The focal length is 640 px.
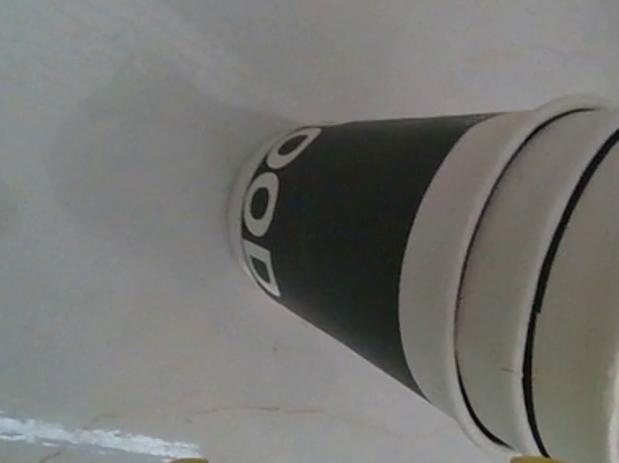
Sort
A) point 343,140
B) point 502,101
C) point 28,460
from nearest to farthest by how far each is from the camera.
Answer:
point 343,140 → point 28,460 → point 502,101

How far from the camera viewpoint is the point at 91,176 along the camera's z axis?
18.5cm

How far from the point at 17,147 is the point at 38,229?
23 millimetres

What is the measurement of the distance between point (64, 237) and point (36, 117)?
34mm

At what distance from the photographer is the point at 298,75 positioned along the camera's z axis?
8.70 inches

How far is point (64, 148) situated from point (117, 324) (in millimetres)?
55

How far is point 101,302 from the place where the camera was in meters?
0.194

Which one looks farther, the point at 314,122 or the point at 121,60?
the point at 314,122

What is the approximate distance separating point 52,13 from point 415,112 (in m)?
0.140

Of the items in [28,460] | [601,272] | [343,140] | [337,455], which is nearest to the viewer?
[601,272]

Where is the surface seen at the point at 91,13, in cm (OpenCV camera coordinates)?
(-5.9, -5.9, 17.8)

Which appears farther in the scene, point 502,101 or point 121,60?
point 502,101

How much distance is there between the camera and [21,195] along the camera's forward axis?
0.176 meters

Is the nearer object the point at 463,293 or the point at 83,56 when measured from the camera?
the point at 463,293

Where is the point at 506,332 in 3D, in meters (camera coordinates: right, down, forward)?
(0.034, 0.018, 0.109)

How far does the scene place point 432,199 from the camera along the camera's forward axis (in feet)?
0.408

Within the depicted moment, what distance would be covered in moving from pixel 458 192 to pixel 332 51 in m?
0.124

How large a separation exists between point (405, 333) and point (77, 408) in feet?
0.380

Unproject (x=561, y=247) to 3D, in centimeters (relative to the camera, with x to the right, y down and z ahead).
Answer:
(4.3, 0.3, 10.6)

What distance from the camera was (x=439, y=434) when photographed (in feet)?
1.015

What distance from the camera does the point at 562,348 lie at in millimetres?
104

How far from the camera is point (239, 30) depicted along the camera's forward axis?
205 mm

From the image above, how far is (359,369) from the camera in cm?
26.7
